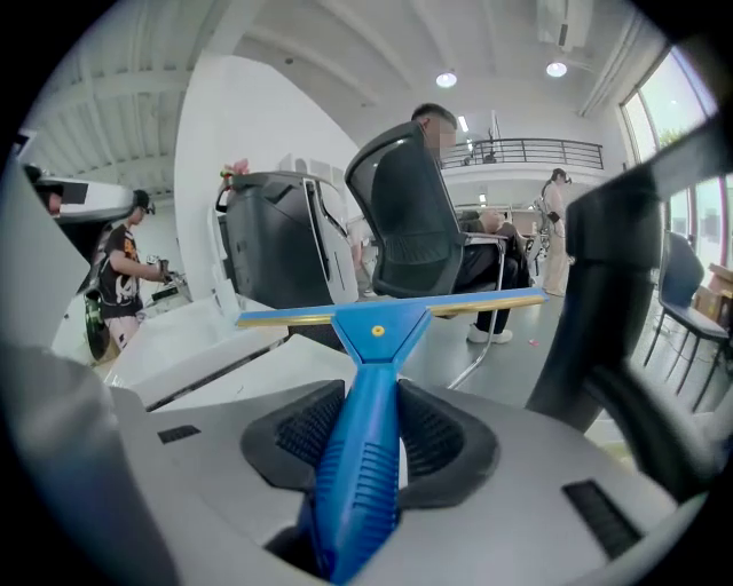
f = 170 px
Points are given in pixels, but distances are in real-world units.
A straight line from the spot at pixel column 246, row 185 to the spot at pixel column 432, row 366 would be 1303 millimeters long.
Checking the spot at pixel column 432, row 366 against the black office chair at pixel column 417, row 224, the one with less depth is the black office chair at pixel column 417, row 224.
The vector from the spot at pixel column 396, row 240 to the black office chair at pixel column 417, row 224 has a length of 148 millimeters.
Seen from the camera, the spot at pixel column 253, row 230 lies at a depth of 700 millimeters.
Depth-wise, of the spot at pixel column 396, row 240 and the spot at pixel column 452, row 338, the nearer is the spot at pixel column 396, row 240.
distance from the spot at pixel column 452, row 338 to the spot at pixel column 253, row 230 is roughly 1328 millimeters
